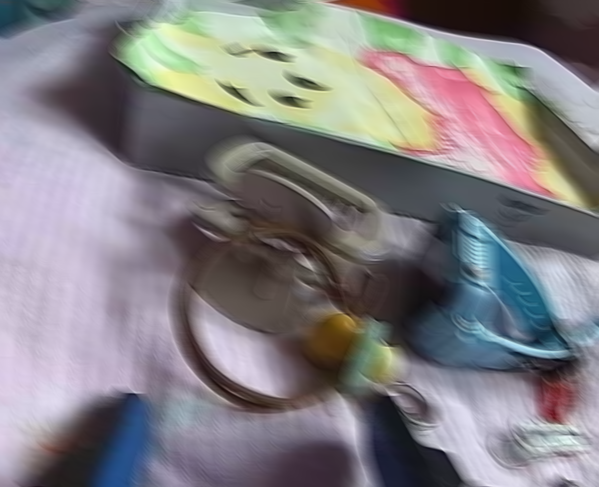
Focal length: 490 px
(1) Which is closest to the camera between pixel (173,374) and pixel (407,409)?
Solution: pixel (173,374)
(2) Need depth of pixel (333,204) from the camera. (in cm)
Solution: 17.0 centimeters
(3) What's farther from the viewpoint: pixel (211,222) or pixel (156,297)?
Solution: pixel (211,222)
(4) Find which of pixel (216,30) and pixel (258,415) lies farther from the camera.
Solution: pixel (216,30)
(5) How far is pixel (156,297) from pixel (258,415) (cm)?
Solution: 4.3 centimeters
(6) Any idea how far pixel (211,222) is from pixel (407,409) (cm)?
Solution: 8.6 centimeters
